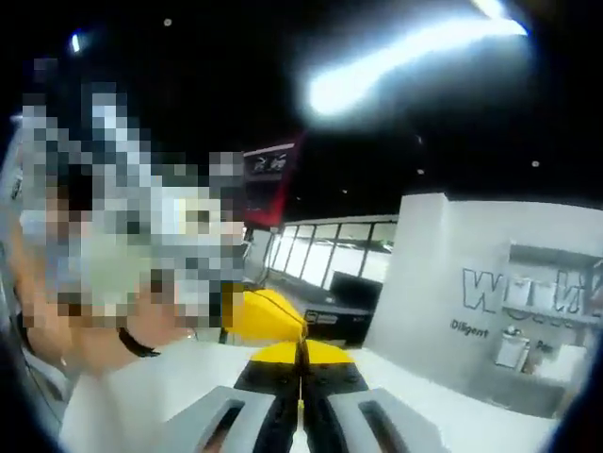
The camera is separated from point (261, 372) by 0.07 metres.
The segment joining point (313, 325) and point (261, 372) has a length of 2.34 metres.
The camera is separated from point (342, 231) by 4.41 metres.
Point (433, 359) has a depth from the camera of 1.79 metres.
Measured in 3D, the distance from point (439, 314) to point (433, 359) is 0.59 metres.
From the lens, point (313, 325) is about 2.23 metres away.
Along the camera's viewing axis, point (423, 242) is 2.33 metres out.
The z-distance from the camera to point (408, 338) is 2.13 metres.
